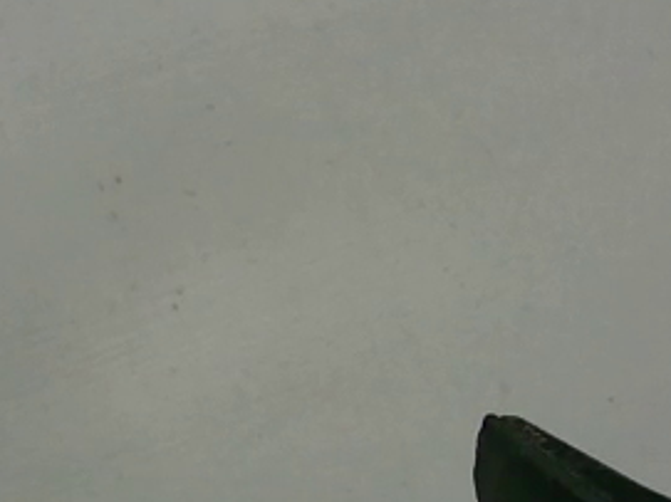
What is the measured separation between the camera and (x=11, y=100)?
39.5 centimetres

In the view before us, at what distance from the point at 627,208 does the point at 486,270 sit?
0.079 m

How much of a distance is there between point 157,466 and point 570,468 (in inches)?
10.87

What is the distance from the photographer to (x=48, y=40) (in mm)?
408

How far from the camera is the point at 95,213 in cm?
39.2

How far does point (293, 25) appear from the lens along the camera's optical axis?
0.443 m

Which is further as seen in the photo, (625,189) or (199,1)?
(625,189)

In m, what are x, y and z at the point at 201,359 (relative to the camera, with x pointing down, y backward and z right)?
(0.044, -0.387, -0.054)

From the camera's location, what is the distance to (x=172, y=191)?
404 millimetres

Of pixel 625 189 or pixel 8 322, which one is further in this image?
pixel 625 189

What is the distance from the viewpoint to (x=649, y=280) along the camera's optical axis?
45.7 cm

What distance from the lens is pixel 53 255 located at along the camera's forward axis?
382mm

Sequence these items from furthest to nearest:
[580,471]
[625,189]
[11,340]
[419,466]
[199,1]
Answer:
[625,189] > [199,1] > [419,466] > [11,340] > [580,471]

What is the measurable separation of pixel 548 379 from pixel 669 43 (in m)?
0.184

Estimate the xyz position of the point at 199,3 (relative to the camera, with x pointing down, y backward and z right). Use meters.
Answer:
(-0.109, -0.433, -0.061)

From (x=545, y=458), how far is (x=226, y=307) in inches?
11.11

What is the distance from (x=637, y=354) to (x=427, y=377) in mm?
100

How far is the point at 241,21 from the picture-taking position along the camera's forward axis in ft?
1.432

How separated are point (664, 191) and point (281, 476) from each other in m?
0.228

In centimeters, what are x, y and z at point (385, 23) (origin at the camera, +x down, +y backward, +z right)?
(-10.3, -45.7, 2.1)

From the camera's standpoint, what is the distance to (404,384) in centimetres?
40.9

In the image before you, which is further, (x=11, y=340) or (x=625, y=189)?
(x=625, y=189)

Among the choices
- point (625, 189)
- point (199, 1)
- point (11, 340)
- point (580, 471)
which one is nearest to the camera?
point (580, 471)
